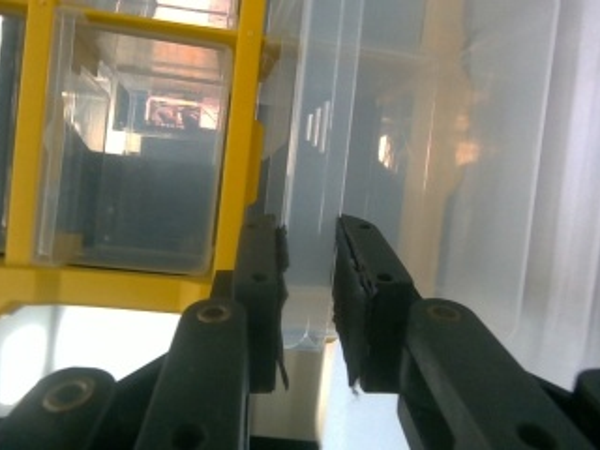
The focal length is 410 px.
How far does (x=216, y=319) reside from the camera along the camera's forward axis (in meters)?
0.069

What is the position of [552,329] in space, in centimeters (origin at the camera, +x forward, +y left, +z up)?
(15.3, -9.0, -3.7)

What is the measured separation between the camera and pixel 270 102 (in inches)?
7.74

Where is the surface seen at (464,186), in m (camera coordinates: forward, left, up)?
(0.210, -0.081, 0.019)

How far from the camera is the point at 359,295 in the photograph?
80 millimetres

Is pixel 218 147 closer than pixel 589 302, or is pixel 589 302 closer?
pixel 589 302

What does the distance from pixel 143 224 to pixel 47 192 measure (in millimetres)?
44

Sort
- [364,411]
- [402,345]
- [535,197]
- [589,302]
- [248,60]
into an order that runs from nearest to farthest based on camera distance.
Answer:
[402,345] < [589,302] < [535,197] < [248,60] < [364,411]

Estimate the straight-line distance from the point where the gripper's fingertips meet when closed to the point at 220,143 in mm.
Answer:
105

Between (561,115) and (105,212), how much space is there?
198mm

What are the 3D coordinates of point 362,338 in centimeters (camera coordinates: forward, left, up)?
(7.7, -1.2, -2.1)

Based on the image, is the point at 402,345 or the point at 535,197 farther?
the point at 535,197

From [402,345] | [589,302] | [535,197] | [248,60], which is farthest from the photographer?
[248,60]

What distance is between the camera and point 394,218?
0.697 feet

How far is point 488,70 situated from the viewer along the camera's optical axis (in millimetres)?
201

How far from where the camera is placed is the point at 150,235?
195mm

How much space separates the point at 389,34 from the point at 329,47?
13.4cm

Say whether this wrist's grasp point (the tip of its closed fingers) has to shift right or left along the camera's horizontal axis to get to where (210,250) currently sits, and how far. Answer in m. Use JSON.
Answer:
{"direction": "left", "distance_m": 0.044}

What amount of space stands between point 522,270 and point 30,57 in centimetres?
22.8

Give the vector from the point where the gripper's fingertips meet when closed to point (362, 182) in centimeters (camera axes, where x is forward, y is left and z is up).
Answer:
(9.0, -3.0, 2.8)

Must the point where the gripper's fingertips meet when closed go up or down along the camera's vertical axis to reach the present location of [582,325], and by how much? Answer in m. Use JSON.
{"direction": "down", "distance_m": 0.026}

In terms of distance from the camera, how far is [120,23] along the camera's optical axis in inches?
7.14

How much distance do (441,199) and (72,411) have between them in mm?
194

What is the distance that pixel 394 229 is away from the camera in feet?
0.697

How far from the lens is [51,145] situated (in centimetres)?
17.5

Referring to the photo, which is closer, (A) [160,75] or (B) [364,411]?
(A) [160,75]

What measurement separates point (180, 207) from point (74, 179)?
0.173 feet
